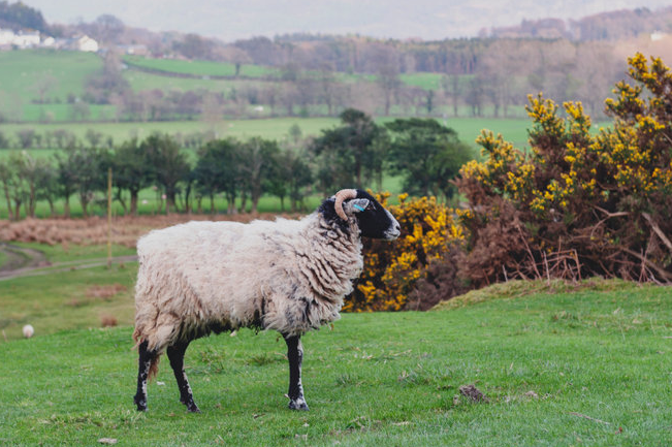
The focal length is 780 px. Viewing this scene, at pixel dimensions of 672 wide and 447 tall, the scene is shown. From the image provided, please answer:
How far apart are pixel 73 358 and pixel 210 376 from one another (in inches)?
208

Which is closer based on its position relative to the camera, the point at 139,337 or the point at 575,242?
the point at 139,337

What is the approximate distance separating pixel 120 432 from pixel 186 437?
1115 millimetres

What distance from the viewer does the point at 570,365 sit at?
11823 millimetres

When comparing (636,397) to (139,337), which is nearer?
(636,397)

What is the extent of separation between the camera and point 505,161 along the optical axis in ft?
86.2

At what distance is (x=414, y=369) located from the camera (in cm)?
1254

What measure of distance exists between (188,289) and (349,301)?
2252 cm

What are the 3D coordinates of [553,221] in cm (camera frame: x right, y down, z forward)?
(667, -6, 2367)

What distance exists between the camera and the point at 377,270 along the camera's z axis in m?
33.2

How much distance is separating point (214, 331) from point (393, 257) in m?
21.5

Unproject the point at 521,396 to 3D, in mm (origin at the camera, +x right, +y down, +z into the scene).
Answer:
(2407, 2247, 10057)

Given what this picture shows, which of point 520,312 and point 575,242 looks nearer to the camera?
point 520,312

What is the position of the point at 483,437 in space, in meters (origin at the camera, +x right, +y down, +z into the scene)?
(1.52, 2.20, 8.03)

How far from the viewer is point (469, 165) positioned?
2737 centimetres

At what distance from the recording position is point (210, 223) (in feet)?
39.1

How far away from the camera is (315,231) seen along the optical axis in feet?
37.6

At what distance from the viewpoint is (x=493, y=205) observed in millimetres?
25369

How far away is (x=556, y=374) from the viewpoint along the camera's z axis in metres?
11.3

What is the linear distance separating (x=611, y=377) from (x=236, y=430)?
522 centimetres

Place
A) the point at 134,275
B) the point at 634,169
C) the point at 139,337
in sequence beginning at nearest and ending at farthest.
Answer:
the point at 139,337 → the point at 634,169 → the point at 134,275

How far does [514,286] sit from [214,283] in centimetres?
1434

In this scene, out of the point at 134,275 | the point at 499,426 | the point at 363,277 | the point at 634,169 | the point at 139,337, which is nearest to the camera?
the point at 499,426
